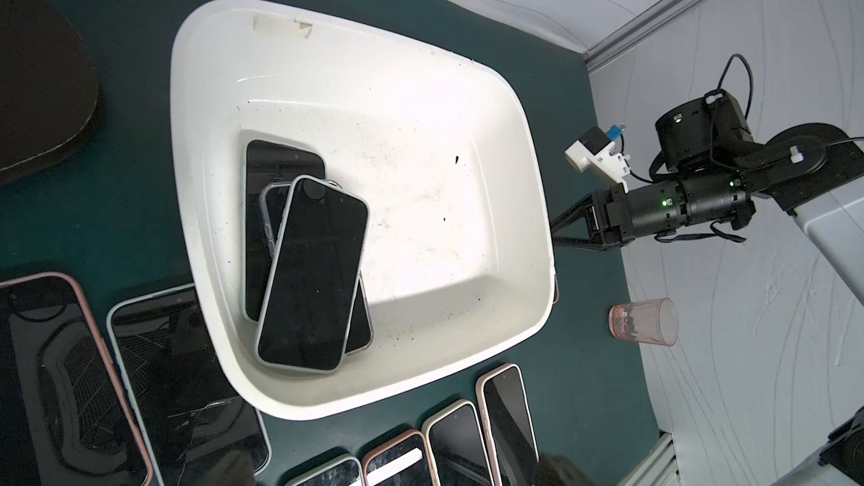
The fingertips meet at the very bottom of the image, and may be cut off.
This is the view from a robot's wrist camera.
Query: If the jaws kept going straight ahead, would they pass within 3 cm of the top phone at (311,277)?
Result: no
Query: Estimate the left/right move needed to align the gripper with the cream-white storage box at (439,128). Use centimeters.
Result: right: 5.3
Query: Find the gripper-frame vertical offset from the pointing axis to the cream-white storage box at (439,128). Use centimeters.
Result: up: 6.7
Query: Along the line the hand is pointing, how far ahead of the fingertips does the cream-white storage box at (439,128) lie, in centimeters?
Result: 37.8
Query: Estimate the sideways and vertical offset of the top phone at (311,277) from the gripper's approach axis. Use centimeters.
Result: left: 6.7 / down: 2.5
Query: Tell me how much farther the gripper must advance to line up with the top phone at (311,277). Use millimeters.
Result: 176
